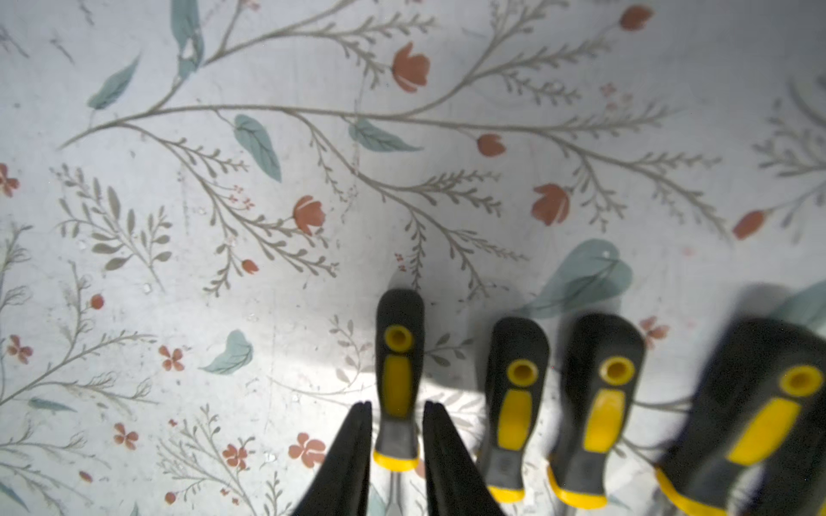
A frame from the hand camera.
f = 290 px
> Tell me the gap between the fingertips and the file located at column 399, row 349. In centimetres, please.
2.7 cm
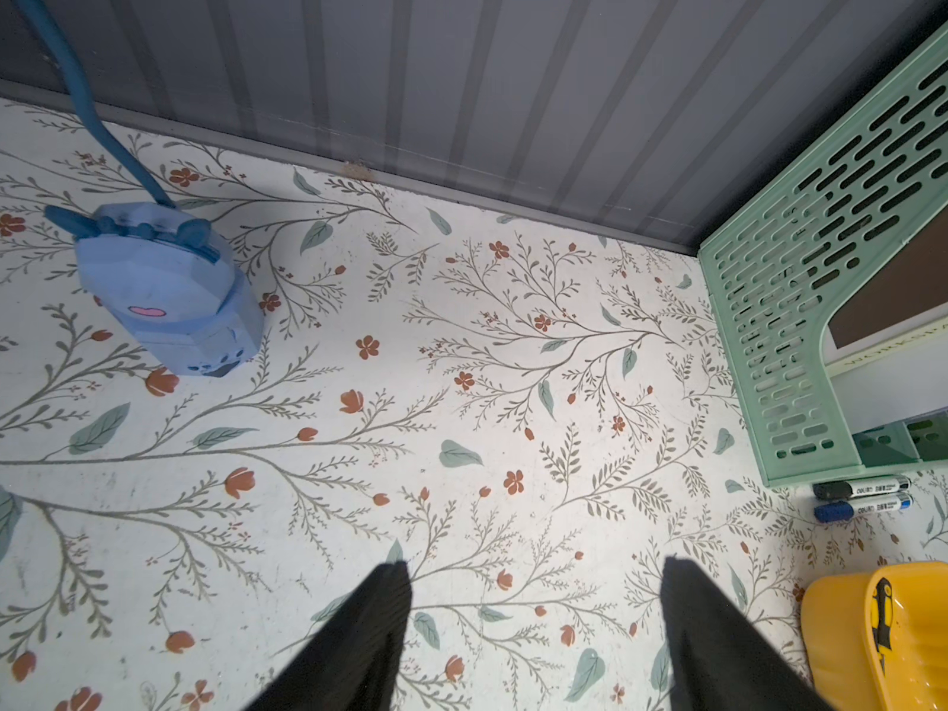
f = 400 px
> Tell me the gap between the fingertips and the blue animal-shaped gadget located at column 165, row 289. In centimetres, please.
19.8 cm
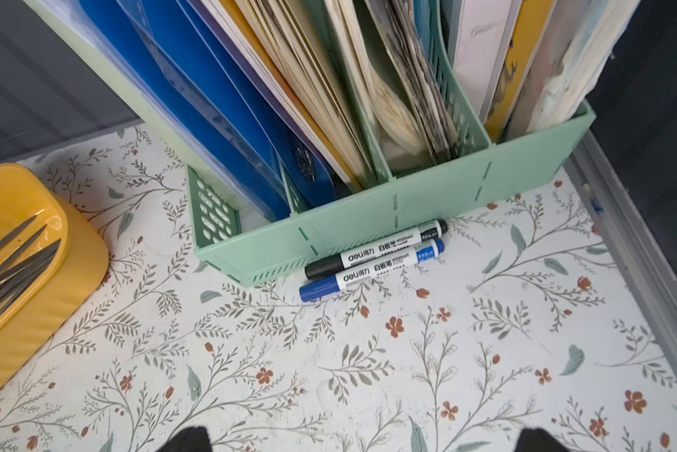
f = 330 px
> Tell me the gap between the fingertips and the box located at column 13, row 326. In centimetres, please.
38.2 cm
